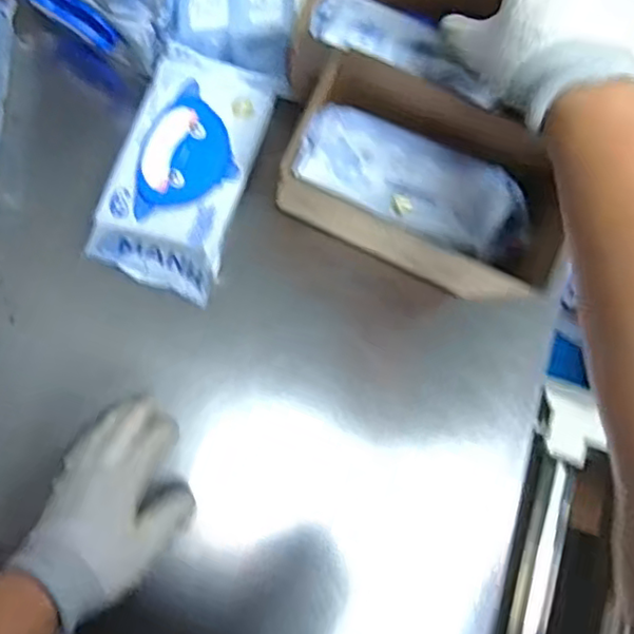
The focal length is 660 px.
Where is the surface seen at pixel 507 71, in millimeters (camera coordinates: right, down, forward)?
(107, -145, 378)

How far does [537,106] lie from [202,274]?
288mm

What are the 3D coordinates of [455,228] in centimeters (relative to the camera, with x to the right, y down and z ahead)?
(9.9, -7.3, 51.0)

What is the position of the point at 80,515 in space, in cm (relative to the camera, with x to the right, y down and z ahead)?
(-16.9, 13.2, 47.0)

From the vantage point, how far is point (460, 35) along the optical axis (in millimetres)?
411

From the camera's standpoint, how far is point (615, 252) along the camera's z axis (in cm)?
32.4

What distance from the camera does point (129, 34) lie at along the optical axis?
499 mm

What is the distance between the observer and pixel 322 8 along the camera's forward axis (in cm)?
51.3

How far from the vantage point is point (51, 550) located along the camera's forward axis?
0.456m

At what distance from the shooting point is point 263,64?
0.555m

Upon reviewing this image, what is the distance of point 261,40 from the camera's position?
1.780 ft

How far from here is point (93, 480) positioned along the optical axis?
0.488 meters

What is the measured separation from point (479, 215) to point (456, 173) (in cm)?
3.6

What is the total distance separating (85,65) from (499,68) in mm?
451

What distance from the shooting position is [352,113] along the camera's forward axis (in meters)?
0.495
